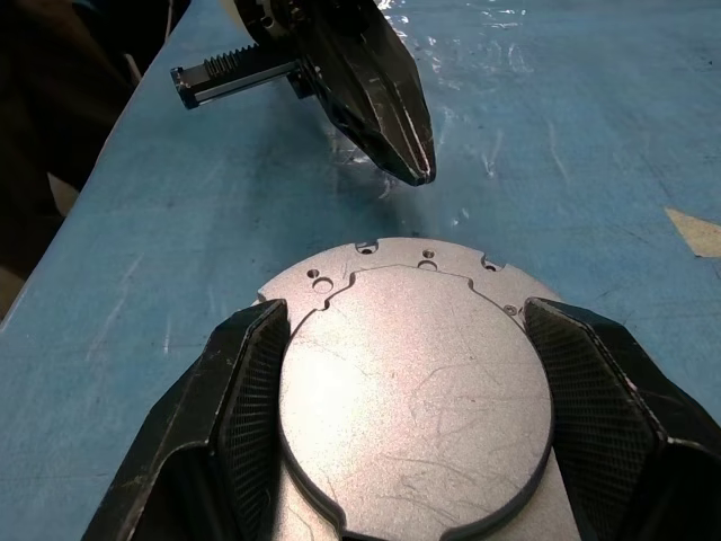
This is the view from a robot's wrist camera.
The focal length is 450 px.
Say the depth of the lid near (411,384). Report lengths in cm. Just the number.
8.2
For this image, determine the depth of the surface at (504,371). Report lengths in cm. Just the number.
8.3
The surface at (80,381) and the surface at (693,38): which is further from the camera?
surface at (693,38)
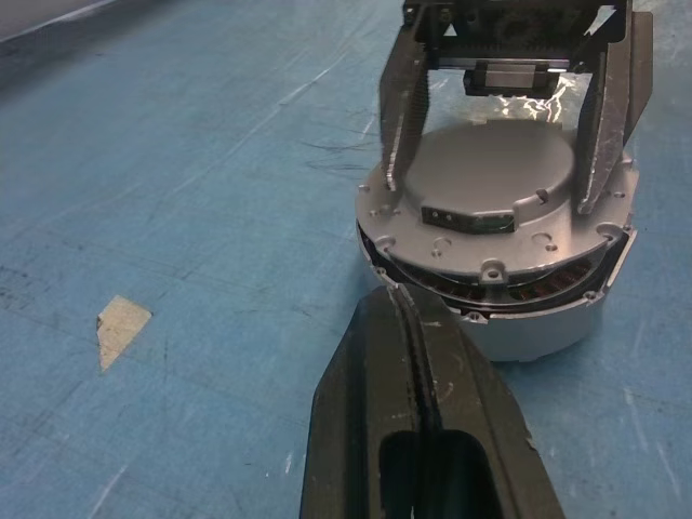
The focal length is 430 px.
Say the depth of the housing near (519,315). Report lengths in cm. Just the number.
12.4
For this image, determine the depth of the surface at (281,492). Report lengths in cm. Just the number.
12.8
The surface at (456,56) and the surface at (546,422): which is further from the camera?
surface at (456,56)
